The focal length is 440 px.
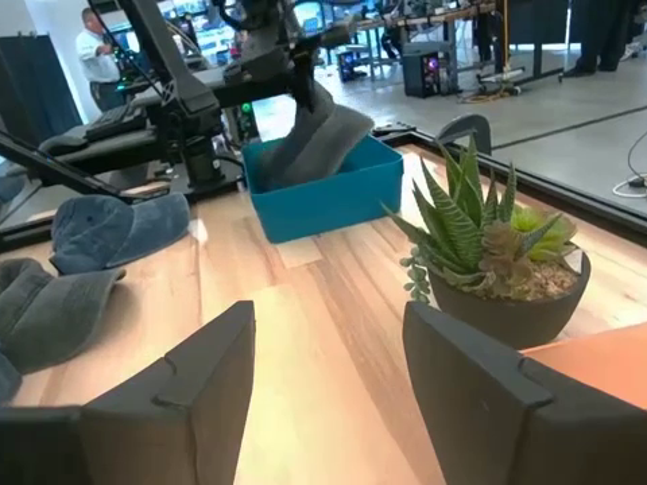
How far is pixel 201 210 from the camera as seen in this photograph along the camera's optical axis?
2.225 feet

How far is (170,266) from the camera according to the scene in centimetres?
52.2

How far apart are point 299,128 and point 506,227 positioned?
38.8cm

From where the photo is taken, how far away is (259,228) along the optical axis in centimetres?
57.5

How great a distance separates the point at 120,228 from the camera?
0.569 metres

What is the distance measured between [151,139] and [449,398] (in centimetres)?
103.5

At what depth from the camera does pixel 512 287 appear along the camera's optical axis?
27.0 cm

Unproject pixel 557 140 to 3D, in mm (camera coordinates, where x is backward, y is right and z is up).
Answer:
(-2951, 1523, 665)

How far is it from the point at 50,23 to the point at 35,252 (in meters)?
4.641

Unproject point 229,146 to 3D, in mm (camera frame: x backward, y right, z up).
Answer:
(-764, -167, 170)

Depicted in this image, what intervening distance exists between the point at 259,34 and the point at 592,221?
0.425 meters

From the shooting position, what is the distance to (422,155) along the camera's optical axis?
27.98 inches

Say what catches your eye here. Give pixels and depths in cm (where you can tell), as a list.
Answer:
- hat (320, 138)
- bin (329, 196): 50.7 cm

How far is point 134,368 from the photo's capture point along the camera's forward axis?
0.361 metres

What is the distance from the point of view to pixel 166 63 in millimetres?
644

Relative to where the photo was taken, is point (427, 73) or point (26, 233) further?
point (427, 73)

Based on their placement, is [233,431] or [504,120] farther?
[504,120]

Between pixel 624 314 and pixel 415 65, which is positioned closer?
pixel 624 314
